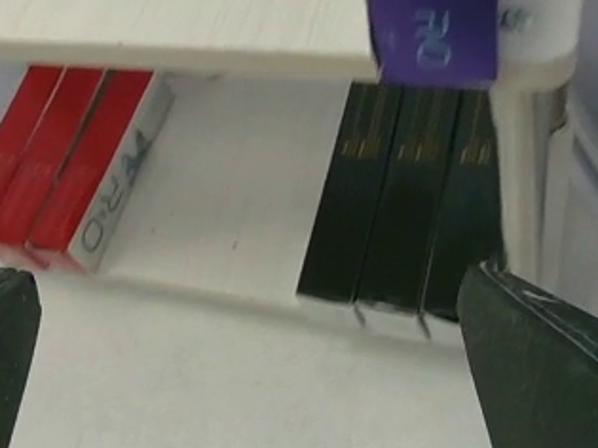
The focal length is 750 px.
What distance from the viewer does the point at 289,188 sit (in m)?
0.590

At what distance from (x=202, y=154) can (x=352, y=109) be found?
5.70 inches

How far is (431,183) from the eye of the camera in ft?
1.647

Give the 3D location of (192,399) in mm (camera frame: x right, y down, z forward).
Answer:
(-84, 138, 594)

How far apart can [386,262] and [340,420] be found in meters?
0.145

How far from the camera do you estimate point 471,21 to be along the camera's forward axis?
22.3 centimetres

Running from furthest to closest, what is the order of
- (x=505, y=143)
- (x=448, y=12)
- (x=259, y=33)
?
(x=505, y=143), (x=259, y=33), (x=448, y=12)

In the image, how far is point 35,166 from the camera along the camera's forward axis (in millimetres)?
597

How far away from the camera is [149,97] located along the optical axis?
0.623 metres

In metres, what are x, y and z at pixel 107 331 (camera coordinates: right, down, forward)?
(-0.165, 0.092, 0.640)

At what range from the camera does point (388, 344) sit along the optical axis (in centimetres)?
58.0

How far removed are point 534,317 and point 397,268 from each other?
36.5 cm

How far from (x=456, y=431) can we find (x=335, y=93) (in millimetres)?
279

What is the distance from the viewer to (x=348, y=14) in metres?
0.280

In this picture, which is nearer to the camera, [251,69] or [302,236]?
[251,69]

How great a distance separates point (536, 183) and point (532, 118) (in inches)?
1.86

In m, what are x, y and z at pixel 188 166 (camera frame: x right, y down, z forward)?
(-0.093, -0.049, 0.621)

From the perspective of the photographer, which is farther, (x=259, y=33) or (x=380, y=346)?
(x=380, y=346)

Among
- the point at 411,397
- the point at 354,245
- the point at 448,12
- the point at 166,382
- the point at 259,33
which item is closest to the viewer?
the point at 448,12

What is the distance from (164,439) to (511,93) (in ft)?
1.369

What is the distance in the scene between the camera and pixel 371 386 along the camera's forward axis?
0.569 meters

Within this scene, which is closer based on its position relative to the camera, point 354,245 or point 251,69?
point 251,69

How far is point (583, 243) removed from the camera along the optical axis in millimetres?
588
